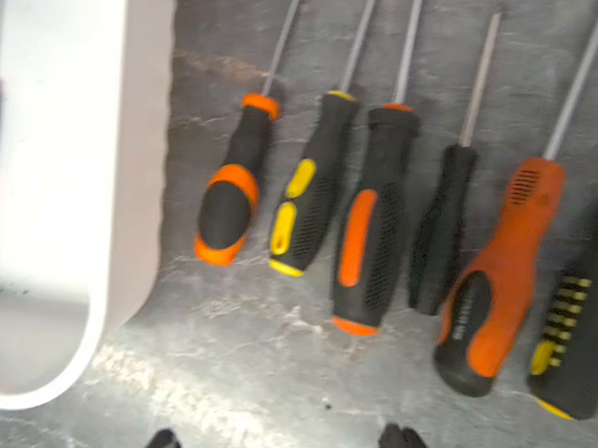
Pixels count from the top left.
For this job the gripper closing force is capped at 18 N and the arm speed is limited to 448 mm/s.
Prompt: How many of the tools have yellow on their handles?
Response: Two

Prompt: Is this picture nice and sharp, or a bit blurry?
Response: It is a bit blurry, with soft edges and little fine detail.

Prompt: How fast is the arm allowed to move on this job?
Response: The arm may move at up to 448 mm/s.

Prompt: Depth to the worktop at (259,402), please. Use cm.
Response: Around 23.1 cm.

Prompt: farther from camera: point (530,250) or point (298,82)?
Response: Point (298,82).

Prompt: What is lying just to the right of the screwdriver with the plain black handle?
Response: A mostly orange screwdriver with black parts

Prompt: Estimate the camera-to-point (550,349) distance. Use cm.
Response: Around 20.1 cm.

